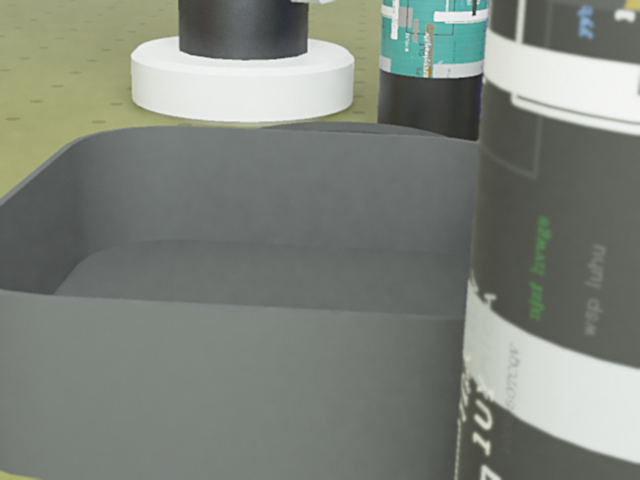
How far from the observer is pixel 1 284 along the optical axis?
0.356 metres

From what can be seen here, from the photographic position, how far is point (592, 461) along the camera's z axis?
8.02 inches

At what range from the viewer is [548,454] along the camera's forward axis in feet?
0.689

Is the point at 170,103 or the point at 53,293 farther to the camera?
the point at 170,103

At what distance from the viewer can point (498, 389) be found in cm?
21.9

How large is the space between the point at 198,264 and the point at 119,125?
10.12 inches

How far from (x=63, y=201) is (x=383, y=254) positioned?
0.422 ft

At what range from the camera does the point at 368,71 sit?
872mm

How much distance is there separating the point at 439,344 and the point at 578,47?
0.106 meters

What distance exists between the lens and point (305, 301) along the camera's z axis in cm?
41.1

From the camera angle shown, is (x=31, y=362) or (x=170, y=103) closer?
(x=31, y=362)

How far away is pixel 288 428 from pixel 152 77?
44.4 cm

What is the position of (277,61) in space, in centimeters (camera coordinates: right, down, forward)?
(-2.6, -10.9, 69.9)

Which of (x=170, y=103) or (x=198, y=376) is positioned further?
(x=170, y=103)

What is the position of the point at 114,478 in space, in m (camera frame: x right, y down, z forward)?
(-0.053, 0.061, 0.294)

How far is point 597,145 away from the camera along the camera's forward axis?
189 millimetres

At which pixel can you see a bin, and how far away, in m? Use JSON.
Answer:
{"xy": [236, 360], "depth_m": 0.281}

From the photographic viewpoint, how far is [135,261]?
17.57 inches
